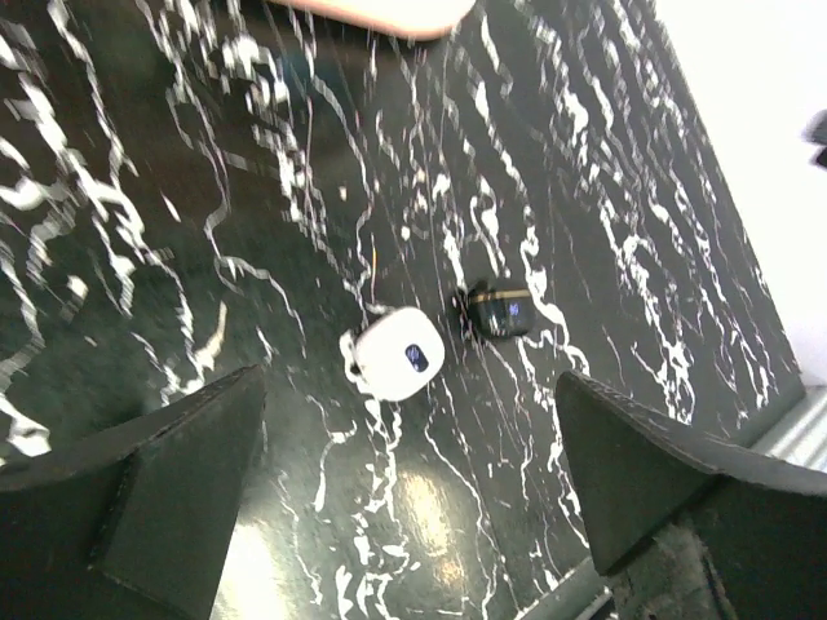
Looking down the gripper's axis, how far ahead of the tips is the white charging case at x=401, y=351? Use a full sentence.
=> Along the gripper's pointing direction, the white charging case at x=401, y=351 lies ahead of the fingertips by 8.7cm.
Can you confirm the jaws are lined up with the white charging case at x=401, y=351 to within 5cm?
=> no
